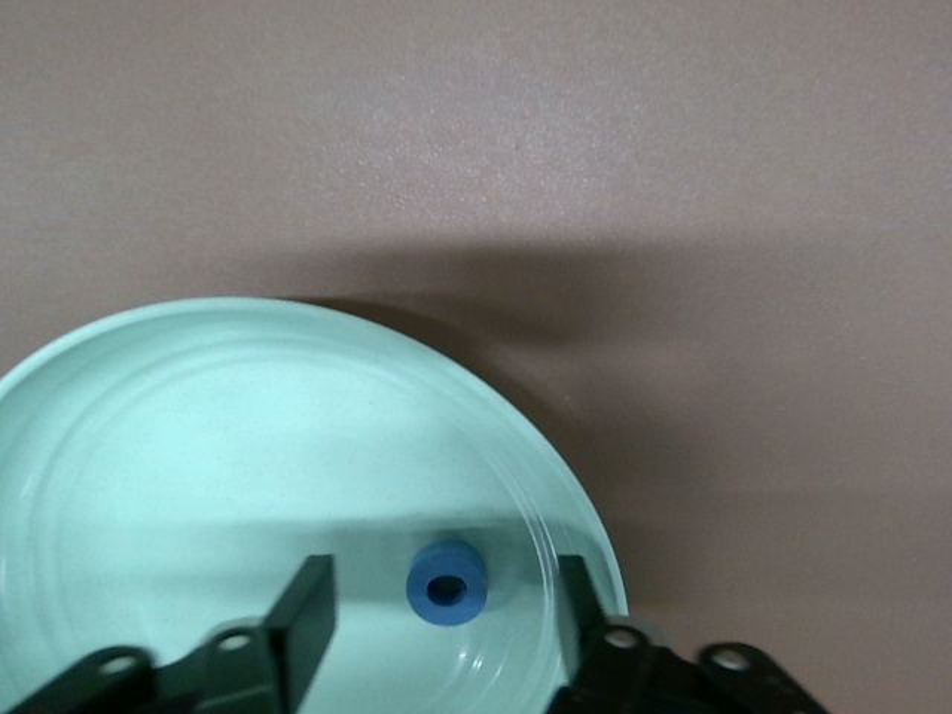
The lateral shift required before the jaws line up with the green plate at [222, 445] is 0.06 meters left.
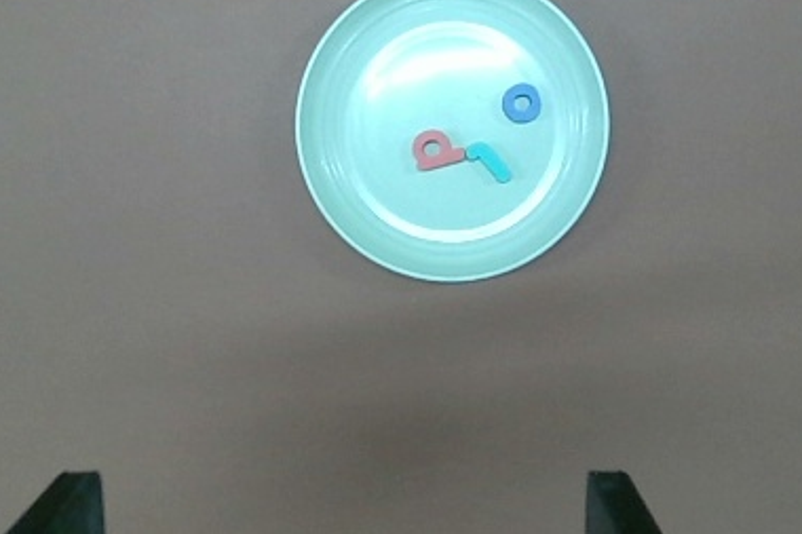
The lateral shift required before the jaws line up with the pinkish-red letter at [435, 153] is 0.03 meters right.
